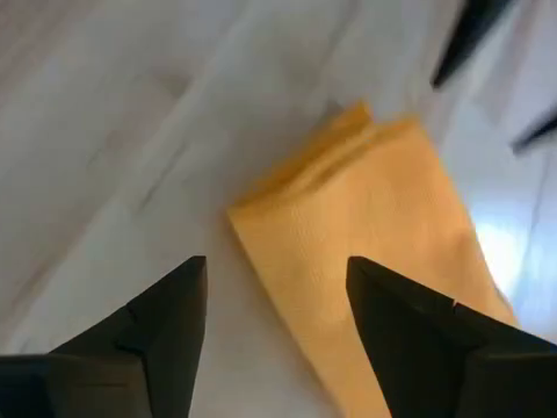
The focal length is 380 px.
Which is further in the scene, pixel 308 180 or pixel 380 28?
pixel 380 28

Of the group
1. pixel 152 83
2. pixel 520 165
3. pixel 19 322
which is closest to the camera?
pixel 19 322

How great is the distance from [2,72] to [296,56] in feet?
0.39

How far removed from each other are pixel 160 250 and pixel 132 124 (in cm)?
4.7

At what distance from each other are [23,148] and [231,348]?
0.336ft

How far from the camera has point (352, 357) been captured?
0.513ft

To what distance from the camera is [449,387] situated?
6.5cm

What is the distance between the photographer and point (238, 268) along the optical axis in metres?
0.15

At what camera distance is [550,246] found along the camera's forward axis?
0.909 ft

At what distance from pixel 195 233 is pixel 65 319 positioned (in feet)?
0.17

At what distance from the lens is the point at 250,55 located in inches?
6.46

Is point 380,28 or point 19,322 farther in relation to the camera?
point 380,28

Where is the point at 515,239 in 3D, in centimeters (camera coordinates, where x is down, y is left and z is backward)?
(2.0, -15.4, -25.5)

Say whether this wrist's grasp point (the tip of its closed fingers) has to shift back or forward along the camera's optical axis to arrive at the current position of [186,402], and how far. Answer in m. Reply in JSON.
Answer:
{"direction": "back", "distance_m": 0.029}

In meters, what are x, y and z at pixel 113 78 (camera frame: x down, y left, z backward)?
(-0.047, 0.060, -0.133)

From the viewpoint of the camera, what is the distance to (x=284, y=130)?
169 millimetres

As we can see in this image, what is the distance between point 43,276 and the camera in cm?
11.6

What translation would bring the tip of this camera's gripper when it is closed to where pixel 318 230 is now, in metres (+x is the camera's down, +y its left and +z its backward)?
(-0.010, -0.012, -0.038)

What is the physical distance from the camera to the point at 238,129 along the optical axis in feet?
0.52

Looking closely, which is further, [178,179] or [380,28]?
[380,28]

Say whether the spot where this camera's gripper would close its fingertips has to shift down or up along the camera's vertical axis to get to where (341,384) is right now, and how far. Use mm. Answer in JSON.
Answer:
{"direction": "down", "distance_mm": 55}

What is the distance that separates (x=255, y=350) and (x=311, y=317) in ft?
0.09

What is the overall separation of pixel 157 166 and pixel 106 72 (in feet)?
0.12

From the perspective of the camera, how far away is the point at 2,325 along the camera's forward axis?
0.357ft

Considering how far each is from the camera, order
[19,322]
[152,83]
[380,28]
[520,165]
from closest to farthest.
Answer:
[19,322] → [152,83] → [380,28] → [520,165]

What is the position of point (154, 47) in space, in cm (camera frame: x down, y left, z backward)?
(-6.3, 4.8, -14.2)

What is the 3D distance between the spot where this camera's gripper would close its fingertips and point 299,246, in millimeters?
38
